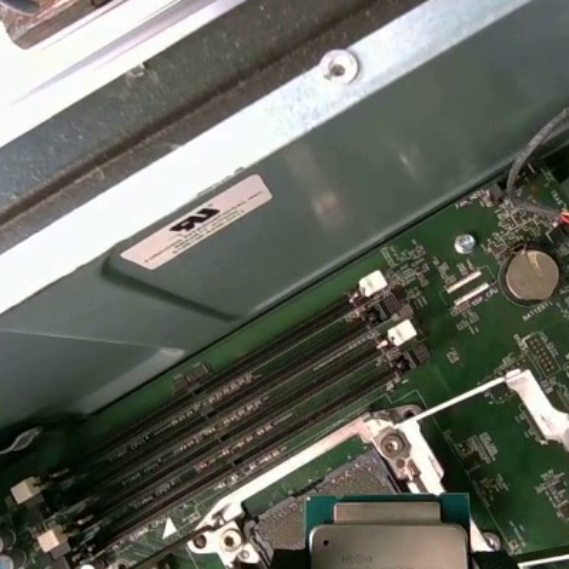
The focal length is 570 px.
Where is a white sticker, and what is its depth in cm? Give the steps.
Position in the image: (248, 194)
Edge pixels: (134, 262), (265, 184)
Apparent size = √((265 − 134)² + (262 − 184)²) = 152 px
Actual size ≈ 3.0 cm
Distance = focal length × actual size ÷ apparent size = 570 × 3.0 ÷ 152 = 11.2 cm
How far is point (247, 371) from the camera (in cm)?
21.8
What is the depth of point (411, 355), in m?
0.20
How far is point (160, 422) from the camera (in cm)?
21.9
